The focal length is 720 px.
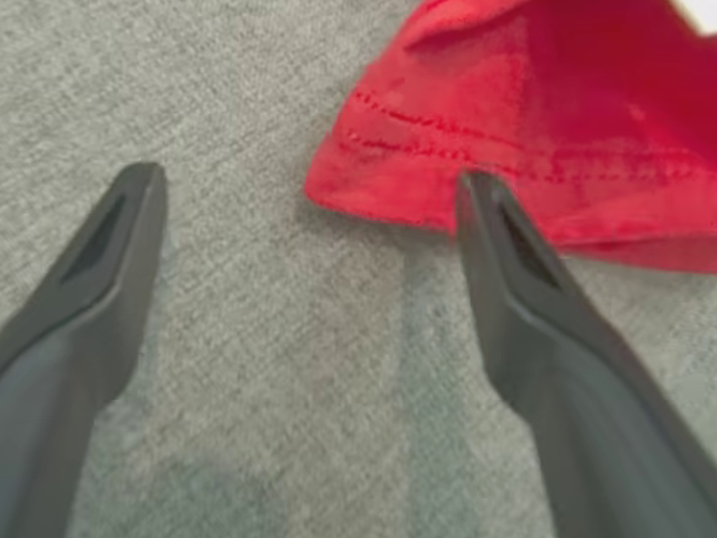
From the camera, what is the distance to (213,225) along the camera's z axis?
0.370 ft

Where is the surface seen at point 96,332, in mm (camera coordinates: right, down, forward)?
(-29, 7, 78)

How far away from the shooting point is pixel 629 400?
74 mm

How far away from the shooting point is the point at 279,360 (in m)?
0.113

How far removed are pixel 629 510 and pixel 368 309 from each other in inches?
2.28

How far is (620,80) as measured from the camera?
0.408ft

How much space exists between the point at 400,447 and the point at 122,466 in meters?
0.042

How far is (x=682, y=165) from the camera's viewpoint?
12.5 cm

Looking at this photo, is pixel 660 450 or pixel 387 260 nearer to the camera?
pixel 660 450

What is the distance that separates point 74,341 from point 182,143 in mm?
47

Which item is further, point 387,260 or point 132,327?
point 387,260

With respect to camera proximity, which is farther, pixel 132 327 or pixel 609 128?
pixel 609 128

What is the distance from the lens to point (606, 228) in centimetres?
12.3

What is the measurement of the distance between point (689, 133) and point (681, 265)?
0.095 ft

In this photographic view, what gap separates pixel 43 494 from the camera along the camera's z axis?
0.070 m

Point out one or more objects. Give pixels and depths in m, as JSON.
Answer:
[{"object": "garment", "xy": [664, 87], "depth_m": 0.123}]

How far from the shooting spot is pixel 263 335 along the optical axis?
0.113m

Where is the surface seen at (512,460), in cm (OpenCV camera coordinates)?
(2.5, 3.1, 12.7)
